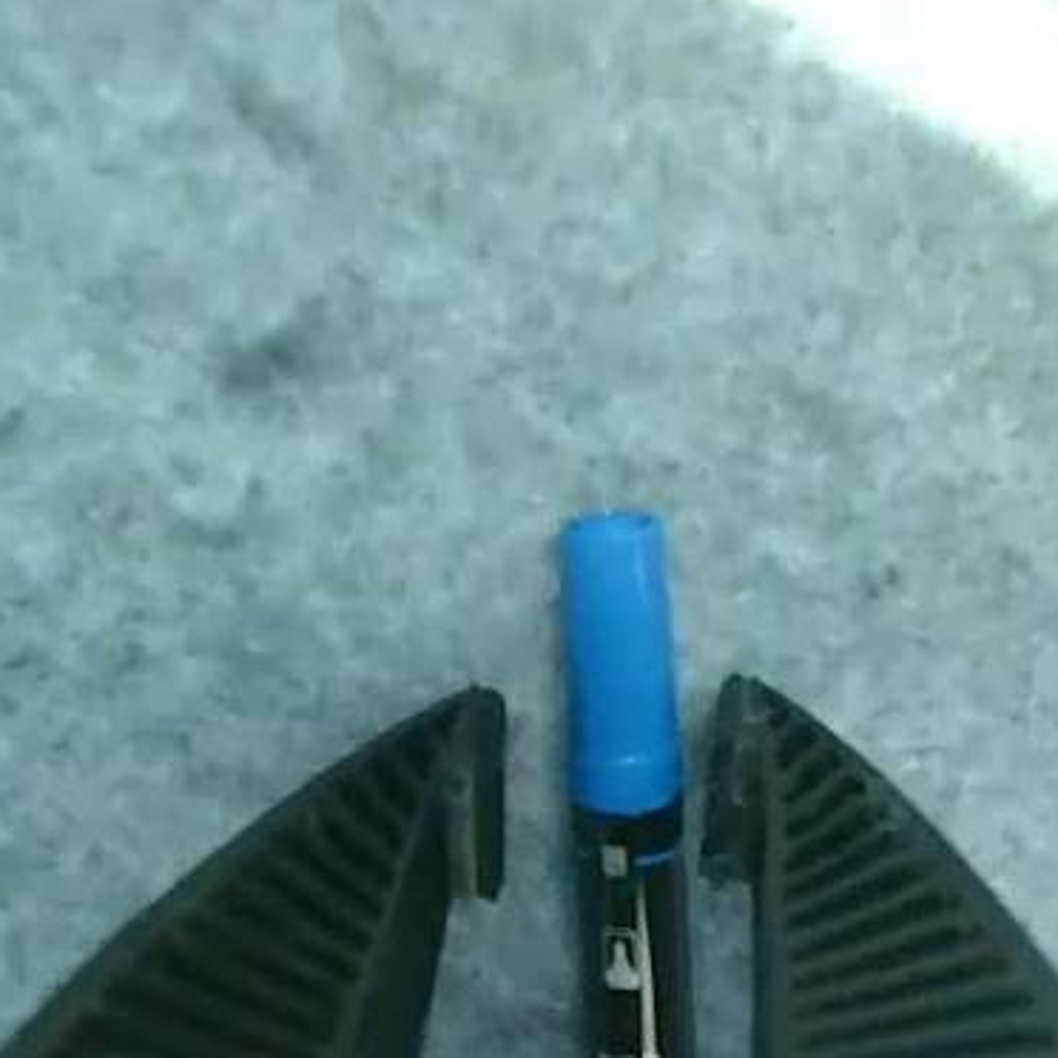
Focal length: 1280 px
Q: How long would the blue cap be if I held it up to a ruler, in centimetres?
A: 2.7
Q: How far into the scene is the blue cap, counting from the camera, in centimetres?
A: 11.2
